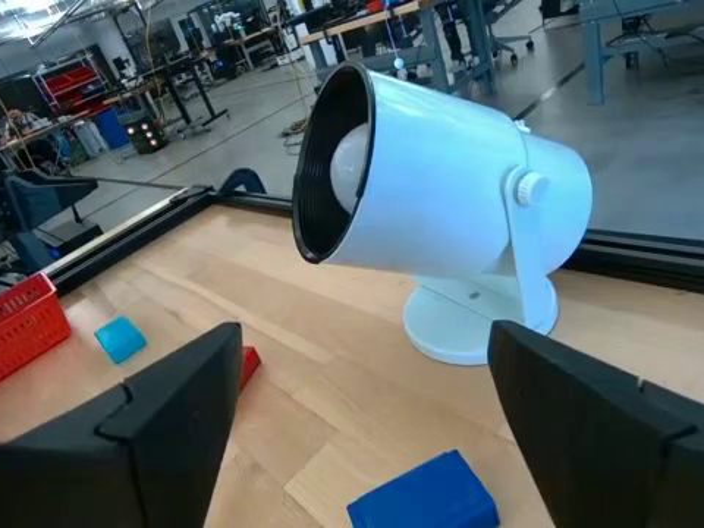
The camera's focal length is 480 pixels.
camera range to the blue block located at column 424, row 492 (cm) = 22.8
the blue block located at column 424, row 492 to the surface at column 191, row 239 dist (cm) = 53.0
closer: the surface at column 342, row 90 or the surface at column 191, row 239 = surface at column 342, row 90
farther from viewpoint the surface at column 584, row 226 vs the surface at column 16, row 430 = surface at column 16, row 430
